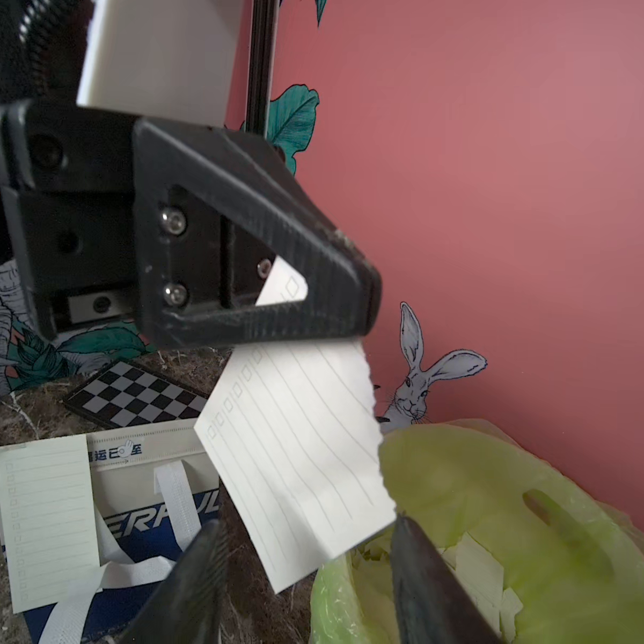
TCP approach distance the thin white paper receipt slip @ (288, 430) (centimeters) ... 2.3
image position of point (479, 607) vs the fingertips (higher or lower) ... lower
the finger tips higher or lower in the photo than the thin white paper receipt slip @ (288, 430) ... lower
